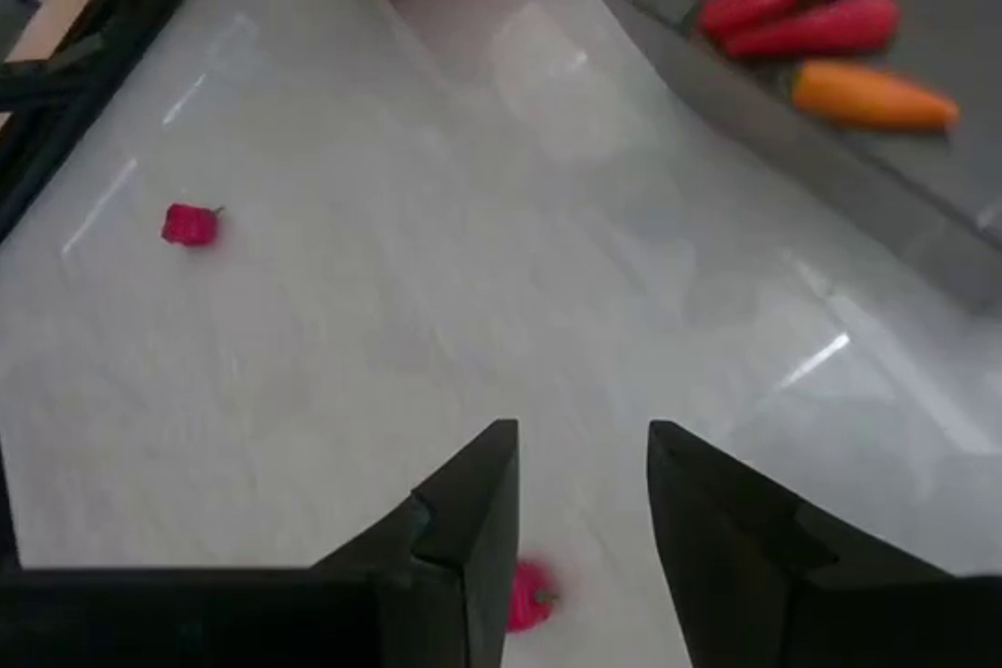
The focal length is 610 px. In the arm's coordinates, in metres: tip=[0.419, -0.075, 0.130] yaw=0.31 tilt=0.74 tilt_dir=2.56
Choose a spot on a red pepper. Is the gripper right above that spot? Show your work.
Red pepper: at (848, 36)
Going straight down, the gripper lands at: (737, 449)
Offset right in the image ≈ 0.050 m
Offset up in the image ≈ 0.144 m
Image right, in the arm's axes = (cos(yaw), sin(yaw)) = (cos(0.31), sin(0.31)) = (0.952, 0.305)
Image up, in the arm's axes = (-sin(yaw), cos(yaw)) = (-0.305, 0.952)
Move = offset right * image right + offset up * image up = 0.050 * (0.952, 0.305) + 0.144 * (-0.305, 0.952) = (0.004, 0.152) m
Goal = tip + move = (0.419, -0.075) + (0.004, 0.152) = (0.423, 0.077) m
Distance to move = sqrt(0.004^2 + 0.152^2) = 0.152 m
Lined up (within 0.02 m)? 0.152 >= 0.02, so no
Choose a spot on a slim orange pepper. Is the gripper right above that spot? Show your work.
Slim orange pepper: at (852, 93)
Going straight down, the gripper lands at: (737, 449)
Offset right in the image ≈ 0.049 m
Offset up in the image ≈ 0.119 m
Image right, in the arm's axes = (cos(yaw), sin(yaw)) = (cos(0.31), sin(0.31)) = (0.952, 0.305)
Image up, in the arm's axes = (-sin(yaw), cos(yaw)) = (-0.305, 0.952)
Move = offset right * image right + offset up * image up = 0.049 * (0.952, 0.305) + 0.119 * (-0.305, 0.952) = (0.010, 0.128) m
Goal = tip + move = (0.419, -0.075) + (0.010, 0.128) = (0.429, 0.053) m
Distance to move = sqrt(0.010^2 + 0.128^2) = 0.128 m
Lined up (within 0.02 m)? 0.128 >= 0.02, so no
